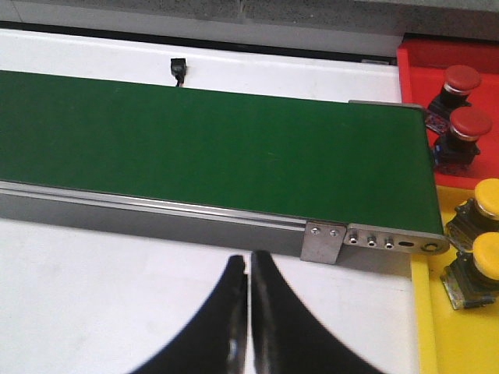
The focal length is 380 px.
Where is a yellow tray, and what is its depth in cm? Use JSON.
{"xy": [458, 340], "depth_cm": 32.1}
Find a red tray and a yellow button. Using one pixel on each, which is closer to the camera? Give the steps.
Red tray: at (425, 58), depth ≈ 53.0 cm
Yellow button: at (486, 245), depth ≈ 29.0 cm
Depths: 29.0 < 53.0
Closer: yellow button
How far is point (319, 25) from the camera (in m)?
0.52
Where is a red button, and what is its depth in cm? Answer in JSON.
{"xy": [461, 77], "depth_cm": 40.9}
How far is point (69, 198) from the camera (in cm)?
34.9
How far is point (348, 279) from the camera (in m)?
0.36
